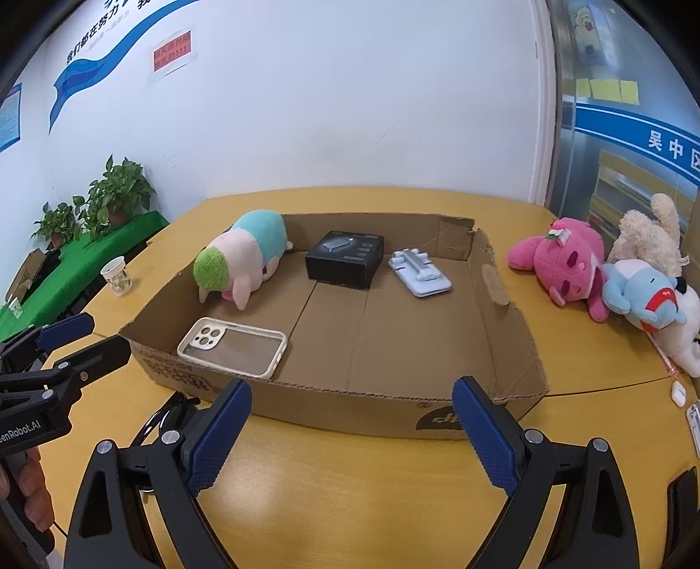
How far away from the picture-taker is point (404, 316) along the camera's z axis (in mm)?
360

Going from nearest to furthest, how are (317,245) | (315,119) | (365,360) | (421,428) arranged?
(421,428)
(365,360)
(317,245)
(315,119)

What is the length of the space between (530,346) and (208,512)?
0.345 m

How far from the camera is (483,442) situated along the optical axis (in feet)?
0.253

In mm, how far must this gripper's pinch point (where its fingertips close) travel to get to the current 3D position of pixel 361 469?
143

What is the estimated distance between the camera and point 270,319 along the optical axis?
0.368 meters

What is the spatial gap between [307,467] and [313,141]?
0.939 m

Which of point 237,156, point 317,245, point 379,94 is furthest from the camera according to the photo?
point 237,156

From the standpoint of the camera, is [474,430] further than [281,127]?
No

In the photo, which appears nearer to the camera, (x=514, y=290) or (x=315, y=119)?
(x=514, y=290)

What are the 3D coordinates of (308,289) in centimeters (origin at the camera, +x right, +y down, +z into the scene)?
(-6.6, -2.2, 41.7)

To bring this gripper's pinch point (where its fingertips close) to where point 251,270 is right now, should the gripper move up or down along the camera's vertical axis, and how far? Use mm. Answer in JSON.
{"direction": "up", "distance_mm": 85}

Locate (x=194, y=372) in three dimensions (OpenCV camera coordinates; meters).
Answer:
(-0.147, 0.064, 0.217)

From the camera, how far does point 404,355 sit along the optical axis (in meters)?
0.309

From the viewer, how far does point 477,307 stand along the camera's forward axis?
36.6 centimetres

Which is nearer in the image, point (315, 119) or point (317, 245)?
point (317, 245)

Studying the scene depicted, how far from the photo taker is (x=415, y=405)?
7.07 inches

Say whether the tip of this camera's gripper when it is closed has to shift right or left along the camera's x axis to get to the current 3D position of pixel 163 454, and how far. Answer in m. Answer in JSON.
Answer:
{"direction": "left", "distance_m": 0.057}

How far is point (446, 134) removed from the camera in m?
0.724

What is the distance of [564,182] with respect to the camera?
0.672 metres

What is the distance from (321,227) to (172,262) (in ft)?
1.278

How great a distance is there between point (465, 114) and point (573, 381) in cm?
83.8

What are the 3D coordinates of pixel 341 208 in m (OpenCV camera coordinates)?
(-0.026, -0.266, 0.716)

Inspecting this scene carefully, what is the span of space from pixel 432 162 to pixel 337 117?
35.6cm

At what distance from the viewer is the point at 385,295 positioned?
396 mm

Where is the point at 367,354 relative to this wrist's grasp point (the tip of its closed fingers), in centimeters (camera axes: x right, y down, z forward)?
(1.9, 2.3, 18.4)

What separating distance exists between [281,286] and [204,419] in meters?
0.361
